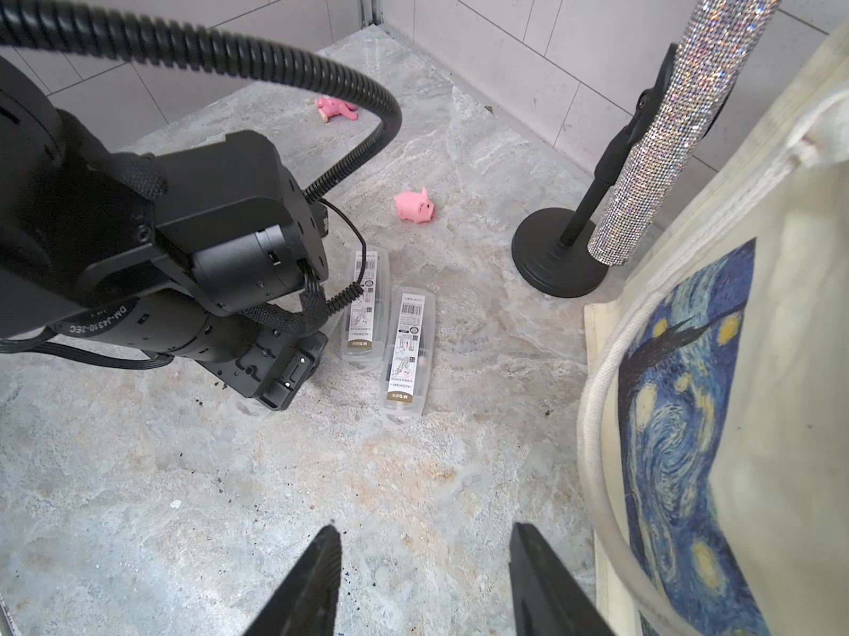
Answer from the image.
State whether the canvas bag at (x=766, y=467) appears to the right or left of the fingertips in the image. right
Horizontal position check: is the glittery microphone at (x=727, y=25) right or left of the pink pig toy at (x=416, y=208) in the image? right
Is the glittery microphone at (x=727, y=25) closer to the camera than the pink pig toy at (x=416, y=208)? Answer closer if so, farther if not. closer
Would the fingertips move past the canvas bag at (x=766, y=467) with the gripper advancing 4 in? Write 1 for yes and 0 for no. 1
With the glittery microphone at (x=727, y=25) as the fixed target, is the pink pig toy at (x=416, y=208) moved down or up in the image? up
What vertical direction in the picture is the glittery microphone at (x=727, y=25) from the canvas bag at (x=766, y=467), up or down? up
